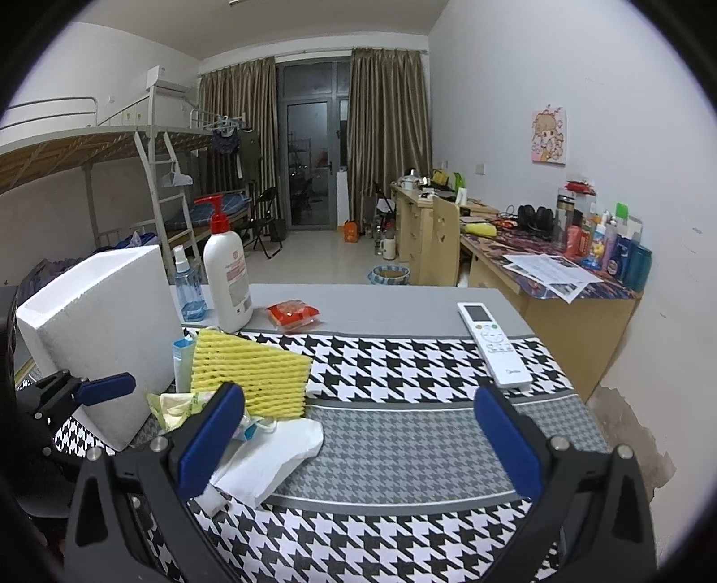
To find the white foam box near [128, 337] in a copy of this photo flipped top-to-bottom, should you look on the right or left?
left
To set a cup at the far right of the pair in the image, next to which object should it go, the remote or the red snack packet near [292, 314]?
the remote
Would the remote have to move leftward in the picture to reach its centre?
yes
